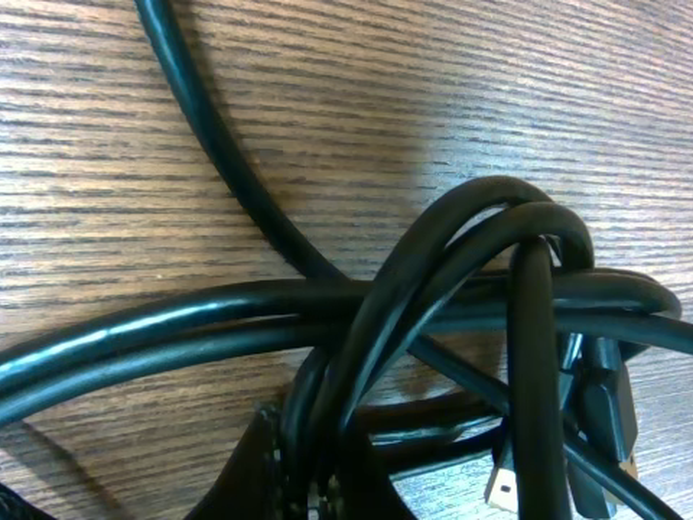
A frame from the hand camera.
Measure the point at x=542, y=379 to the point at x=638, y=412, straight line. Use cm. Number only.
14.2

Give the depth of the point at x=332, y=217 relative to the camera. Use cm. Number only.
10.1

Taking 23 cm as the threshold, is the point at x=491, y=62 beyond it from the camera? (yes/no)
no

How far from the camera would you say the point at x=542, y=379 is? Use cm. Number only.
6.7

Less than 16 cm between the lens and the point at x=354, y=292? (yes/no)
yes

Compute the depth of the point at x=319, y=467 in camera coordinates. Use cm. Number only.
8.0

